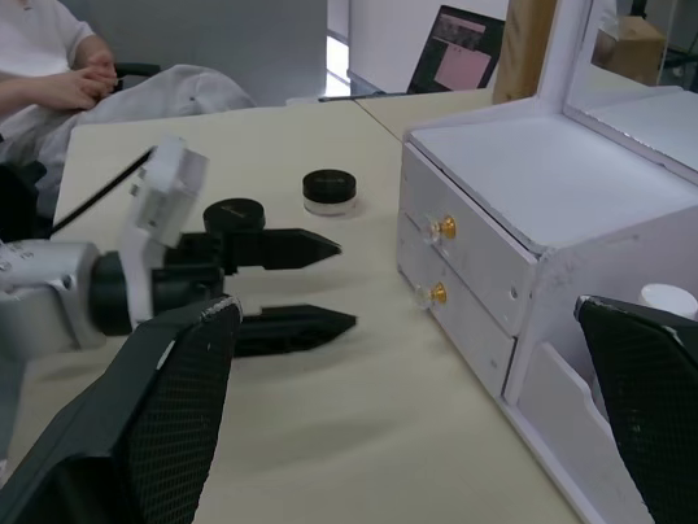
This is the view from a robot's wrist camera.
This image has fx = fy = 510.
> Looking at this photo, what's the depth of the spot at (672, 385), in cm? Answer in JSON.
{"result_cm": 7.2}
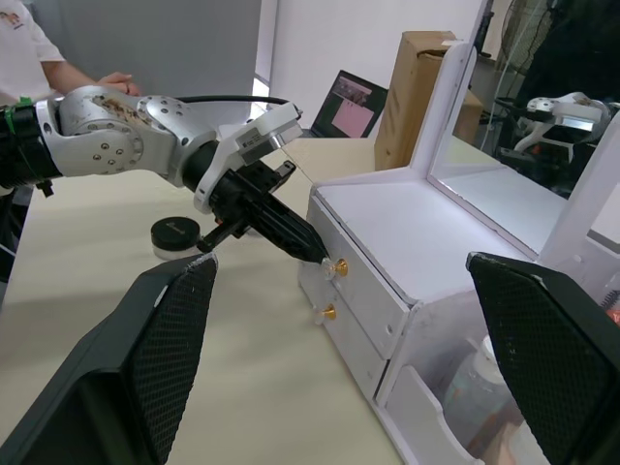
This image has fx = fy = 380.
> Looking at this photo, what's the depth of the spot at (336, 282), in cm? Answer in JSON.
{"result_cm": 31.8}
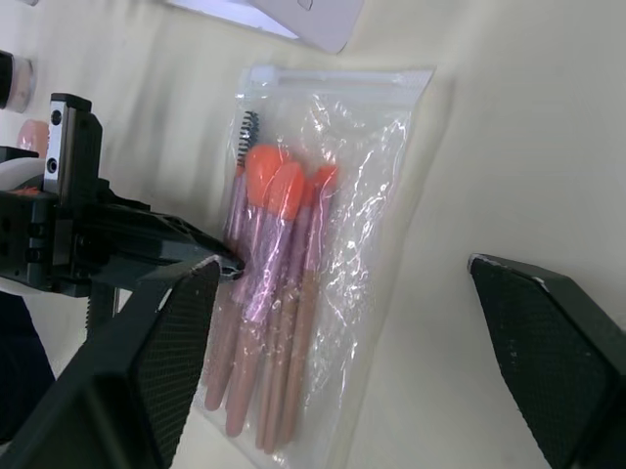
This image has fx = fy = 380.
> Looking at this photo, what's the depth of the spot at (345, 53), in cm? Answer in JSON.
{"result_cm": 13.4}
